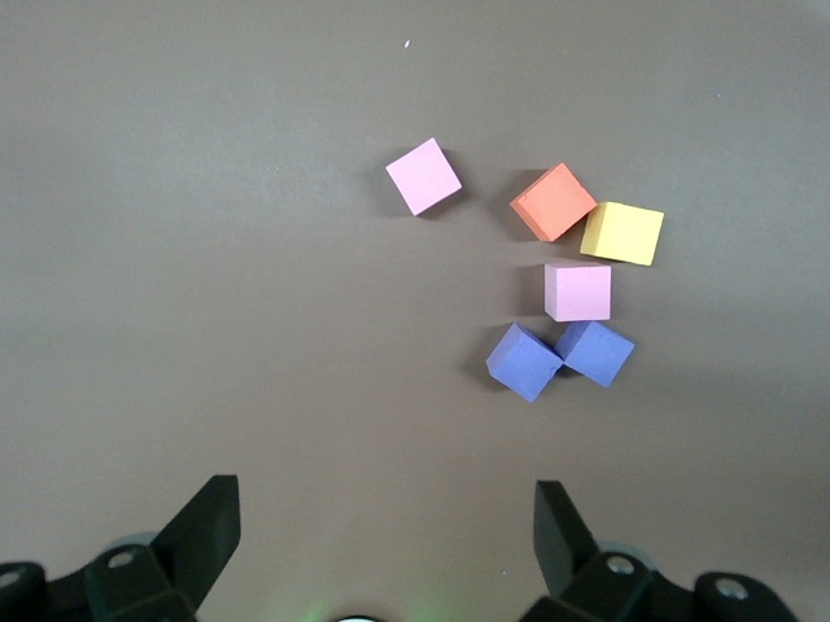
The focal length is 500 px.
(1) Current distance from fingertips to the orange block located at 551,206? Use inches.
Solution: 17.5 inches.
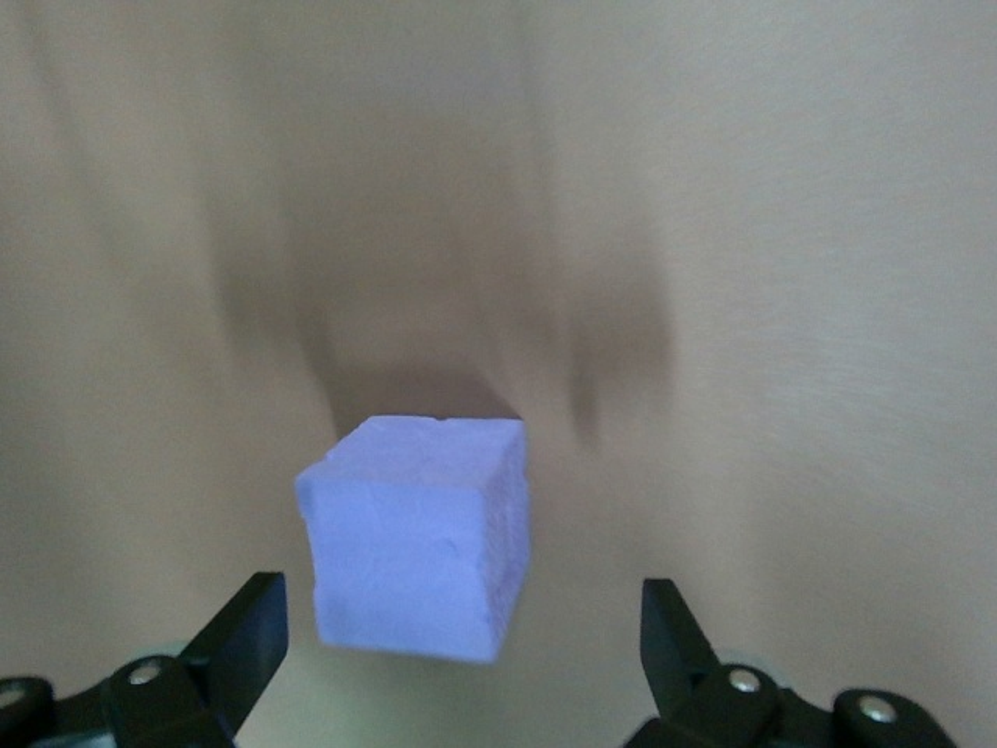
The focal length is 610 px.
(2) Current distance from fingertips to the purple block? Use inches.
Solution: 1.2 inches.
